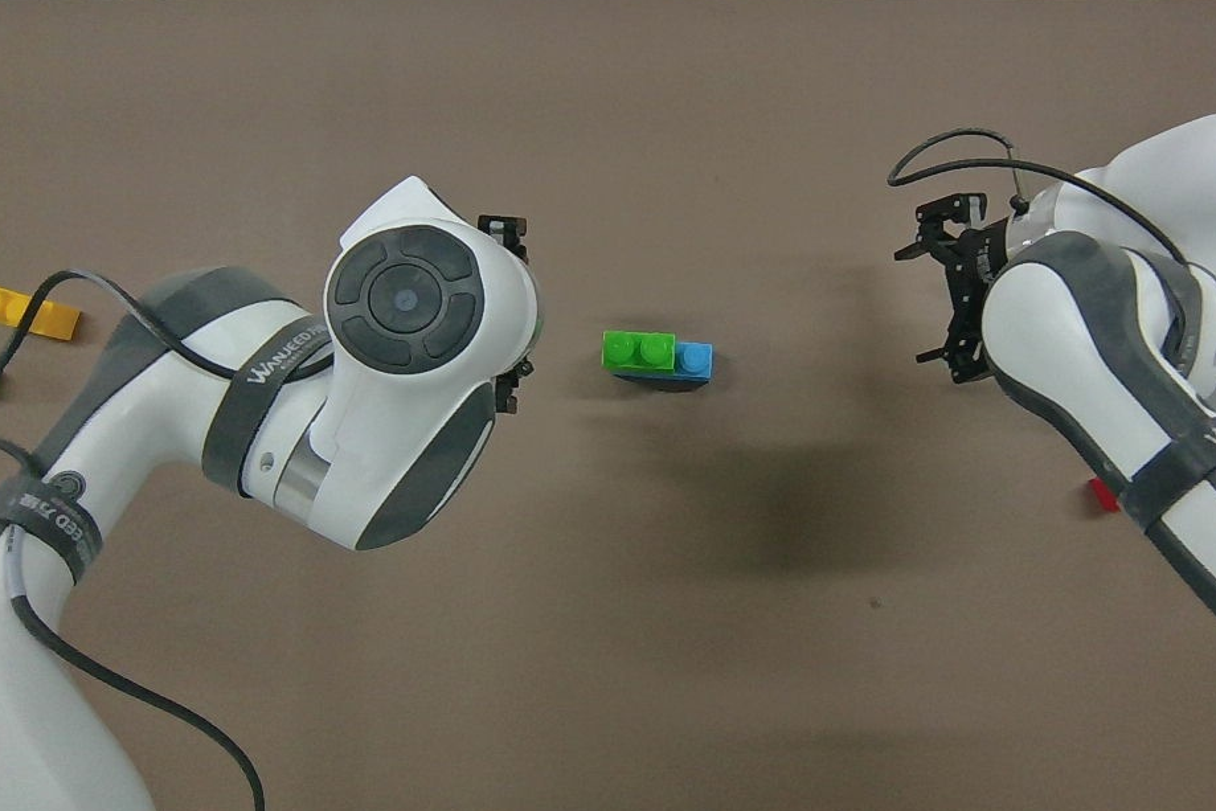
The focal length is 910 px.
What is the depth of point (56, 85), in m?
0.890
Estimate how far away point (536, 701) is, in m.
0.819
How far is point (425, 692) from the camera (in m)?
0.823
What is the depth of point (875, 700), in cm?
82.4
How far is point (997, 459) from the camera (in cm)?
84.9
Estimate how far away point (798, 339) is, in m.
0.859
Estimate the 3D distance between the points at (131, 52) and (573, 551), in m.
0.657
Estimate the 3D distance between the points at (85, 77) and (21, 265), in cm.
19.3
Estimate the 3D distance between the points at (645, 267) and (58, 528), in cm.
56.0
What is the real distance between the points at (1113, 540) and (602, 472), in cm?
47.9
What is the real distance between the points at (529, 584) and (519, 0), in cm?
56.6
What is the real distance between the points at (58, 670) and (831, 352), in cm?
63.9
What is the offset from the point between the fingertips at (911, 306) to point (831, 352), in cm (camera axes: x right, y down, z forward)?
-6.3, 4.0, 5.3
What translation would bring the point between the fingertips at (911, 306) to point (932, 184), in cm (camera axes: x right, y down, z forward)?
3.7, -12.3, 7.1
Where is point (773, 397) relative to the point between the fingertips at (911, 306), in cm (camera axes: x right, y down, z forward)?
-11.9, 8.3, 4.7
